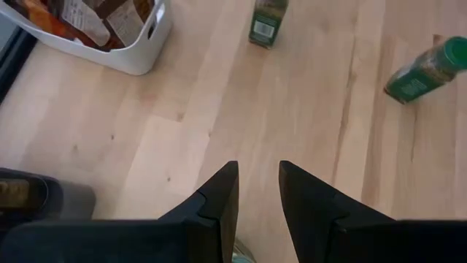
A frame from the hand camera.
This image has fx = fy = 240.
Question for the scene: gripper goes 20cm ahead in its facing direction — is the green-lidded spice jar at (266, 24) still beyond it?
Answer:
Yes.
Question for the scene: gripper goes 10cm ahead in its facing direction — is the green lid still beyond it?
Answer:
Yes.
Lateral shift needed to align the end effector with the green lid, in centimeters? Just the number. Positive means right.
Answer:
26.1
How far above or below the gripper's pointing line is the green-lidded spice jar at (266, 24) in the wrist camera image, in centimeters? Just the number. Count down as positive.
Answer:
-8.8
